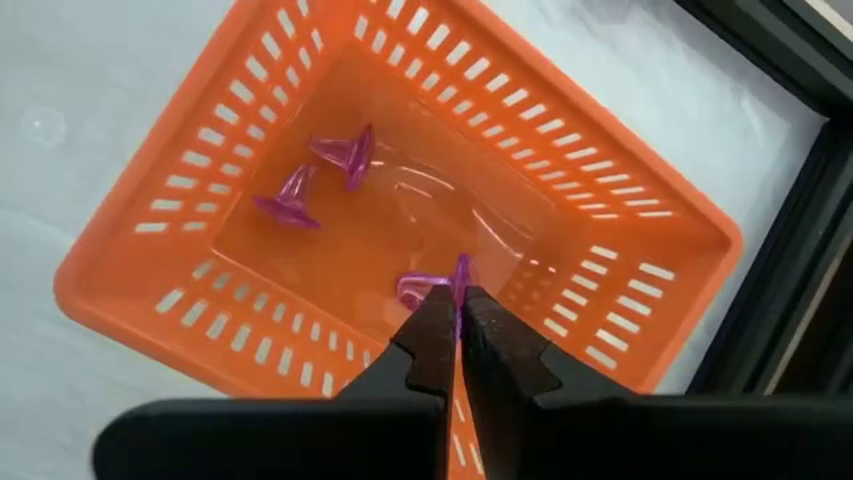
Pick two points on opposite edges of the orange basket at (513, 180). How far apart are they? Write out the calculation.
Physical size ≈ 15.7 cm
Edges: (107, 198), (705, 198)
Size in pixels = 705 - 107 = 598 px
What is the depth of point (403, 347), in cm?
7.3
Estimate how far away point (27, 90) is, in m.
0.134
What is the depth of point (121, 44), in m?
0.139
